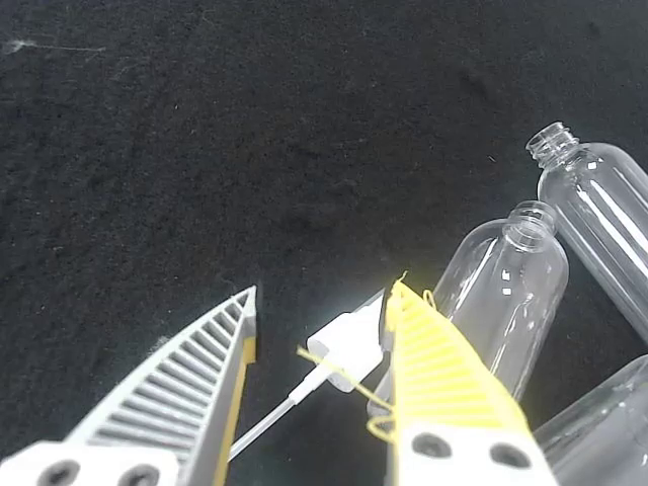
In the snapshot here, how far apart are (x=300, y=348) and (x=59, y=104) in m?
0.16

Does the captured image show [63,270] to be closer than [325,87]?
Yes

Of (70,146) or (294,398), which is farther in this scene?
(70,146)

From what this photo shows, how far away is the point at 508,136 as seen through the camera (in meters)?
0.25

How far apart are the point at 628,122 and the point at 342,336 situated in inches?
8.72

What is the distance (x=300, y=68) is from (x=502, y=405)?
206 millimetres

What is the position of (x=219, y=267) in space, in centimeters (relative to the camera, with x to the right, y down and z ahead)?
(-3.8, 1.3, 19.0)

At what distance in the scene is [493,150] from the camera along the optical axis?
24.3 cm

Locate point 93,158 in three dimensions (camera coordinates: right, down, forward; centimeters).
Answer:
(-9.8, -3.5, 20.8)

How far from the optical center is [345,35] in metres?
0.27

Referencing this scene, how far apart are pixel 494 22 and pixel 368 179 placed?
15.8 cm

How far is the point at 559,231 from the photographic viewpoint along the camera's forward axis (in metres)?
0.22

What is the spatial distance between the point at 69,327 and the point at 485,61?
259 millimetres

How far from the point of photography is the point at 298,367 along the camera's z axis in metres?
0.17

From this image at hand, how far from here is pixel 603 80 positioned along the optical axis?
11.19 inches

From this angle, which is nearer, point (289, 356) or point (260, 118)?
point (289, 356)

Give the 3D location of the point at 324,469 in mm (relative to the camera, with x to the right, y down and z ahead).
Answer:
(5, 81, 161)

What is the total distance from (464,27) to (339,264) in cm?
18.6

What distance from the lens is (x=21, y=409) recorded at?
0.15 m

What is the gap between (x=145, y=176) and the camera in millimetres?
207

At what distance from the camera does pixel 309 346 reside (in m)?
0.18
